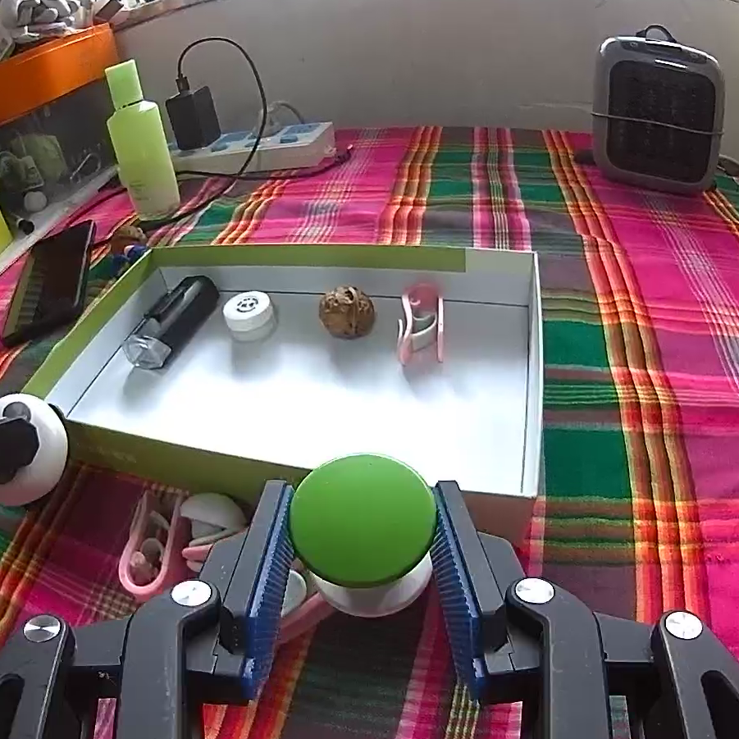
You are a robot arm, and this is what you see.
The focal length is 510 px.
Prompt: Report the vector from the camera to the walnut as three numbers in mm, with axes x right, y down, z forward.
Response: [-3, -28, 250]

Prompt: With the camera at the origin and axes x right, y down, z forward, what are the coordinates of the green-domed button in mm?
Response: [1, 31, 107]

